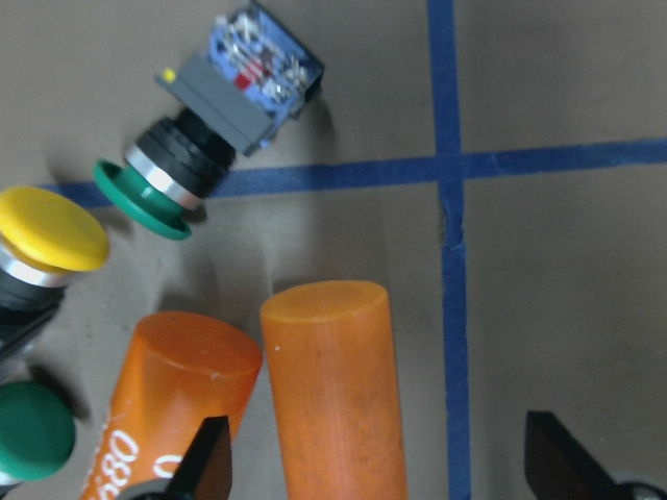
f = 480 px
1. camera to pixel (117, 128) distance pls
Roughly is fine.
0.18 metres, roughly.
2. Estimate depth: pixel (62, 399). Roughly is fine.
Estimated at 0.20 metres.
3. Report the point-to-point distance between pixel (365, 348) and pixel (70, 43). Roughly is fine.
I get 0.15 metres.
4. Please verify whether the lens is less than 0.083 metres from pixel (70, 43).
No
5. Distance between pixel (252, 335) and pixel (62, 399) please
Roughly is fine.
About 0.08 metres, straight-line.
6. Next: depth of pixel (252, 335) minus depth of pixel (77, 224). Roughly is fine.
0.03 metres behind.
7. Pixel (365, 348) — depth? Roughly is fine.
Pixel (365, 348) sits about 0.16 metres away.
